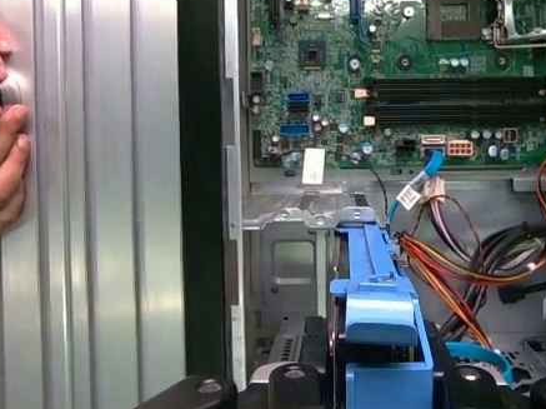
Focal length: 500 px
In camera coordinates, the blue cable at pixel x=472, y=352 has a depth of 27.9 cm.
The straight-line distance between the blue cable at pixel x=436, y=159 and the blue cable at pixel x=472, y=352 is 12.5 cm.
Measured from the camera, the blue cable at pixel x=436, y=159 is 34.2 cm away.
